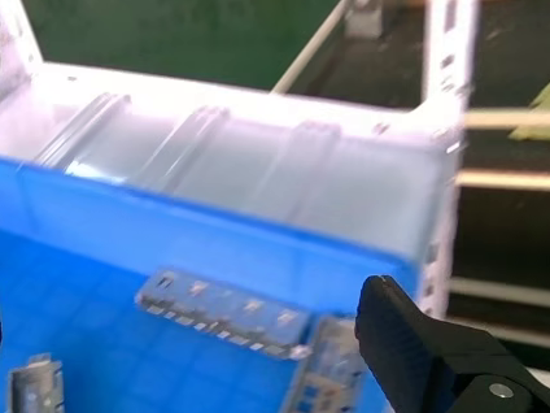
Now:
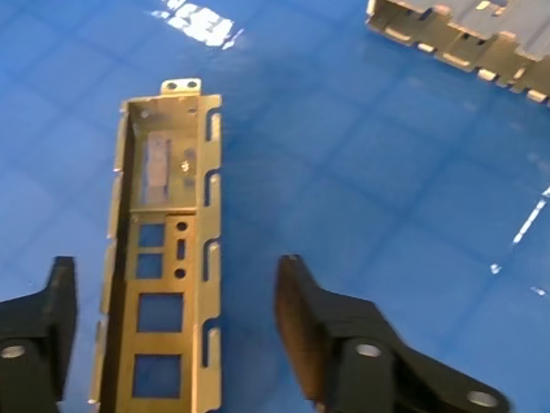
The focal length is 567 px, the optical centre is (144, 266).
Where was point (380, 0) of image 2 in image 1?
[143, 296]
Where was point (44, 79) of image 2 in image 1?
out of view
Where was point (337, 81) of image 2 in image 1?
[126, 339]
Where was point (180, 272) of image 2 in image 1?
out of view
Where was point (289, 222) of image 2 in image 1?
out of view
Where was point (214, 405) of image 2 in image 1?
out of view
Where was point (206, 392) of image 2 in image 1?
out of view
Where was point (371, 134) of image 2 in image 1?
[145, 367]
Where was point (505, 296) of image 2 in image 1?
out of view
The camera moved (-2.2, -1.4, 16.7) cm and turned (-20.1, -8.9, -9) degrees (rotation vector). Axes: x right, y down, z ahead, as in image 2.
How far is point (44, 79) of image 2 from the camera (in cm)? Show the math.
In image 1: out of view, so can't triangulate
Depth by eye ≈ 23.6 cm
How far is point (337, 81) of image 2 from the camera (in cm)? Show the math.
In image 1: (126, 339)
Lens distortion: small
Without the rotation = (126, 339) rotated by (20.1, 8.9, 9) degrees = (220, 141)
Disparity in x = 220 - 337 = -117 px
Pixels from centre = 220 - 144 = 76 px
Depth = (focal length × move right - pixels from centre × move ahead) / disparity = (567 × (-2.2) - 76 × 16.7) / (-117) = (-1247.4 - 1269.2) / (-117) = -2516.6 / (-117) = 21.5 cm
